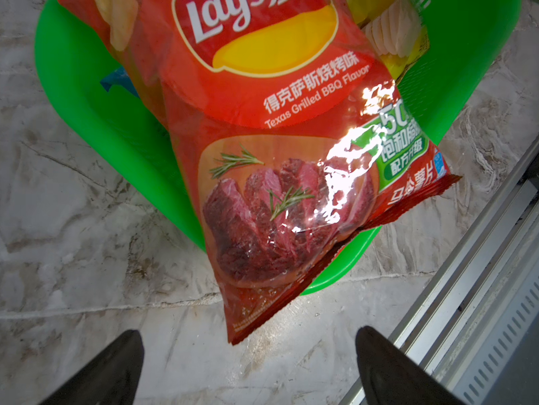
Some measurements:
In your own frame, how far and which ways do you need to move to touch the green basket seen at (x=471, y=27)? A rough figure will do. Approximately 22 cm right, 14 cm up and 22 cm forward.
